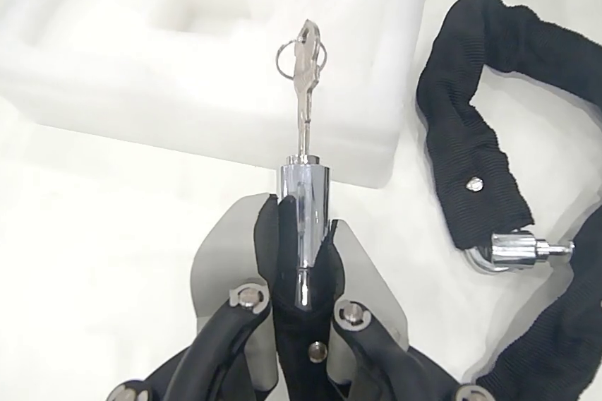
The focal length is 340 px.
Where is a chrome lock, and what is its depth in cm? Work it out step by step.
Position in the image: (512, 251)
Endpoints: (517, 231), (521, 268)
Size in the image = √((521 - 517)² + (268 - 231)²) = 37 px
Actual size ≈ 1.5 cm
Depth = focal length × actual size / size in the image = 340 × 1.5 / 37 = 13.8 cm
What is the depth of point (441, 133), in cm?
15.7
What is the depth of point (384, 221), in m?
0.158
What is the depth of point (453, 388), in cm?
7.4
